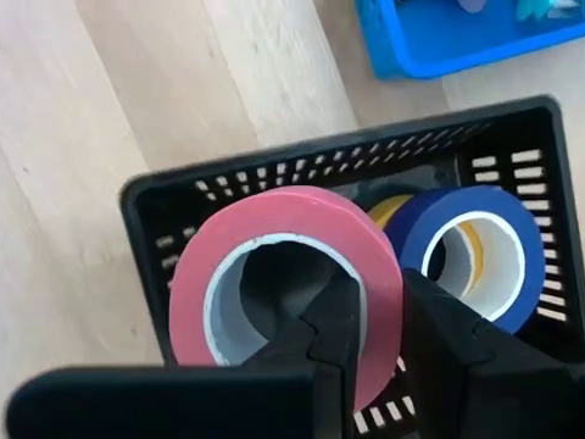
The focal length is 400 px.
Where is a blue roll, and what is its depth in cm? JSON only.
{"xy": [503, 298], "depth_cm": 15.2}
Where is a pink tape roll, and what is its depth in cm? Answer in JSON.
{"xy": [300, 214], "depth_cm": 9.4}
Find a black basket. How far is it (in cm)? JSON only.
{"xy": [492, 145], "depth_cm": 17.5}
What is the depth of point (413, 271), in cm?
10.3
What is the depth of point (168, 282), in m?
0.127
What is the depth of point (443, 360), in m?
0.070
